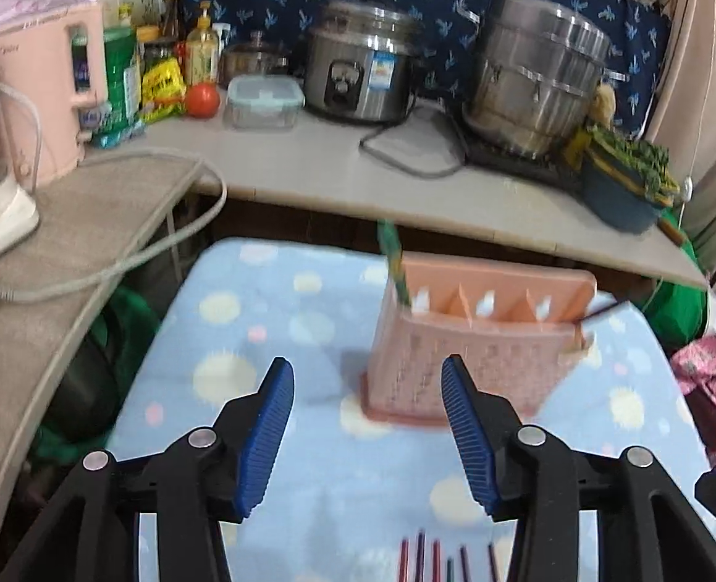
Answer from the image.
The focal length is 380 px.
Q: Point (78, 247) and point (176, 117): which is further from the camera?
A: Comparing point (176, 117) and point (78, 247), the more distant object is point (176, 117).
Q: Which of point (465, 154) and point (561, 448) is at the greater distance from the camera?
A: Comparing point (465, 154) with point (561, 448), the object at greater depth is point (465, 154).
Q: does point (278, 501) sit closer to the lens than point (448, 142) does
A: Yes.
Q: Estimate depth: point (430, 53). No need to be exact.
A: The depth of point (430, 53) is 88 centimeters.
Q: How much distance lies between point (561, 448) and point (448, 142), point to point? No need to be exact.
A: The distance separating point (561, 448) and point (448, 142) is roughly 81 centimeters.
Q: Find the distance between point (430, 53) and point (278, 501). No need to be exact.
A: Taking depth into account, point (430, 53) and point (278, 501) are 105 centimeters apart.
